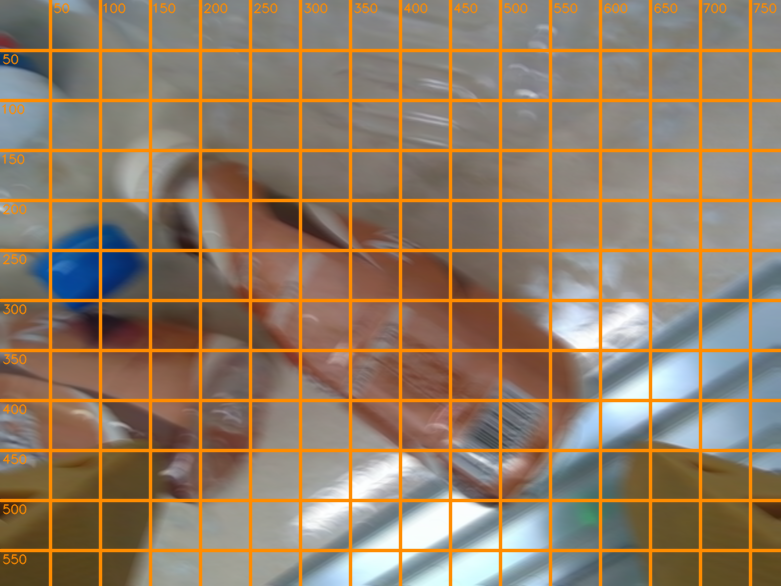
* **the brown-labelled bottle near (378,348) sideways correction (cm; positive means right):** -0.4
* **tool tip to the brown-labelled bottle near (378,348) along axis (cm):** 4.1
